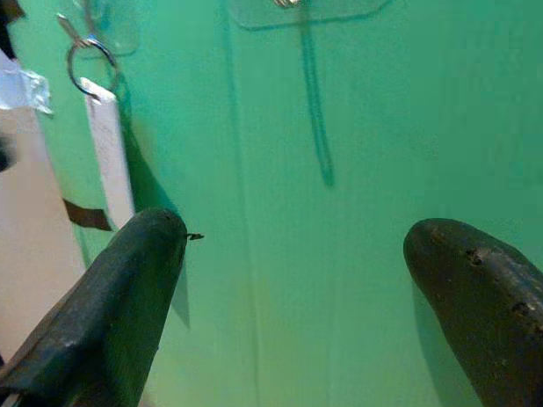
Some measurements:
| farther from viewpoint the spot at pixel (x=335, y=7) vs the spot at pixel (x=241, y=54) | spot at pixel (x=241, y=54) |
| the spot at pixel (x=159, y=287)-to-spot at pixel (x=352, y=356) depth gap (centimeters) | 5.6 |
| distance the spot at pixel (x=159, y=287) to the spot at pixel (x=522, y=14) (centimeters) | 9.6 |
